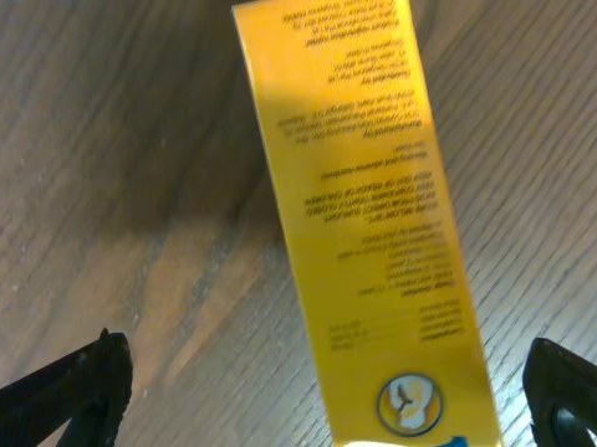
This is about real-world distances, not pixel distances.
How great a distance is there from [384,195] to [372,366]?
40 mm

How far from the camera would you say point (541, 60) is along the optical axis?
0.449 ft

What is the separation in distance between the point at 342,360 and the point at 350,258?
0.078 ft

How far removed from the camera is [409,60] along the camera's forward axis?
0.088 metres

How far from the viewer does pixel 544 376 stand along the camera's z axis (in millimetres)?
84

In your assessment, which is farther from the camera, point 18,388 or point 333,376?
point 333,376

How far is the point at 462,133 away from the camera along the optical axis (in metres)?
0.142

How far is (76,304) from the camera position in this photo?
0.166 metres

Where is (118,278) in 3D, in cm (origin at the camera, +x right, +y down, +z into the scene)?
(-7.0, 2.2, 16.3)

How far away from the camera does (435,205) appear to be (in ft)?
0.292

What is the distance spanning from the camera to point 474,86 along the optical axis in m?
0.141

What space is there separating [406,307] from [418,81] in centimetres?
5.1

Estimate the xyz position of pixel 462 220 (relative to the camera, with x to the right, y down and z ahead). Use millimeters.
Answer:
(60, -1, 144)

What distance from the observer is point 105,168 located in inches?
6.33

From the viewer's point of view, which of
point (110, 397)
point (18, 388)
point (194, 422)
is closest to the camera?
point (18, 388)

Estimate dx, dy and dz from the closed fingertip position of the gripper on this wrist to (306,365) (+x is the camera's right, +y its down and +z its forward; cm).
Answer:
(-0.3, 2.0, 6.0)

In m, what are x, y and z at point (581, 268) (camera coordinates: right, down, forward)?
(0.103, 0.017, 0.139)

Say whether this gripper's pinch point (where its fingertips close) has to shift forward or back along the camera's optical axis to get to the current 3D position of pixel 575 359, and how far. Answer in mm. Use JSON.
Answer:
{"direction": "back", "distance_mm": 19}

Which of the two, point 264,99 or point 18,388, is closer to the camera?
point 18,388

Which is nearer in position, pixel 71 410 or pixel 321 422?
pixel 71 410

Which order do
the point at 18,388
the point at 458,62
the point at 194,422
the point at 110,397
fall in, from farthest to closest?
1. the point at 194,422
2. the point at 458,62
3. the point at 110,397
4. the point at 18,388

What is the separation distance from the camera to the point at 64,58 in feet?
0.527

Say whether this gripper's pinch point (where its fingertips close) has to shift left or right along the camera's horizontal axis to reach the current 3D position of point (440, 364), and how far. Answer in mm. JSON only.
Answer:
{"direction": "right", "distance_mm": 26}

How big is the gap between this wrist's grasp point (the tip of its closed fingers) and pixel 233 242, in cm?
7.4

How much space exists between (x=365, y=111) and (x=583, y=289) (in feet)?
0.373

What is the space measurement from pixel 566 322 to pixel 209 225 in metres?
0.138
